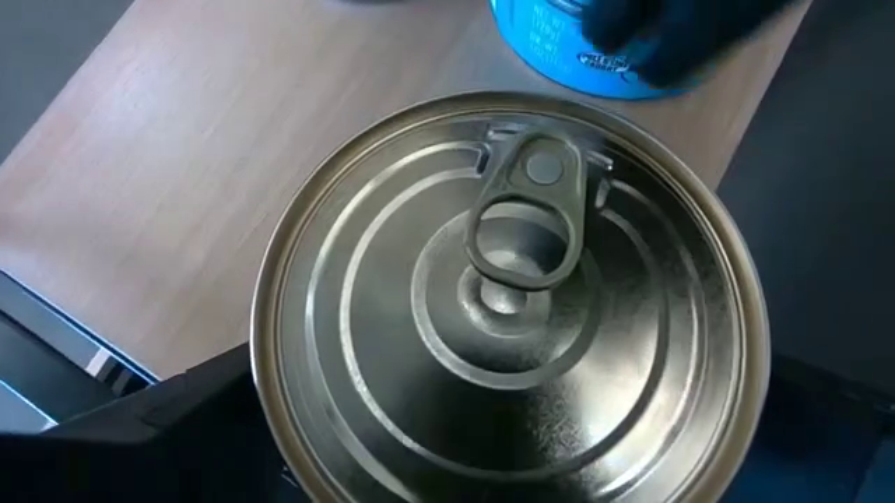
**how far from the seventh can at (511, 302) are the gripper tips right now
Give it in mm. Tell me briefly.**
The gap between the jaw tips and the seventh can at (511, 302) is about 33 millimetres.

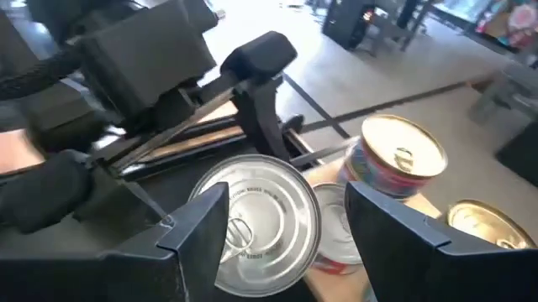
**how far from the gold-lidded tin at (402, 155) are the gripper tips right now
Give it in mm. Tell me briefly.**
The gap between the jaw tips and the gold-lidded tin at (402, 155) is about 199 millimetres.

